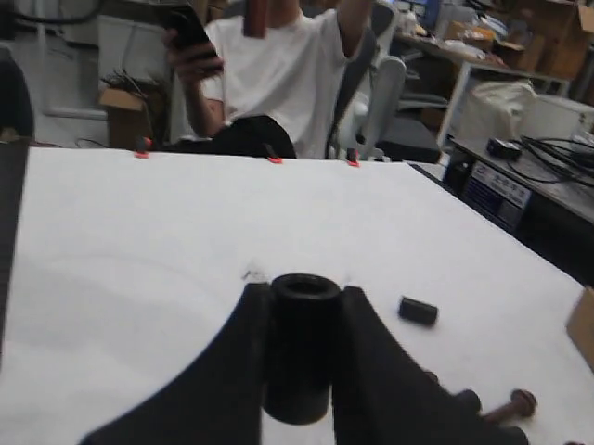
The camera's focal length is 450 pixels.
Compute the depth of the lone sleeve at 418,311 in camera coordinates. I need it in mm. ~417mm
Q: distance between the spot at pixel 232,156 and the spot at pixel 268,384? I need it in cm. ~63cm
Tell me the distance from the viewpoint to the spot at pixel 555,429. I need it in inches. ~13in
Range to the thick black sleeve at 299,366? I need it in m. ~0.10m
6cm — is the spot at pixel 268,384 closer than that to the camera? nope
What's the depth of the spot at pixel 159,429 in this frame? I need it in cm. ~6cm
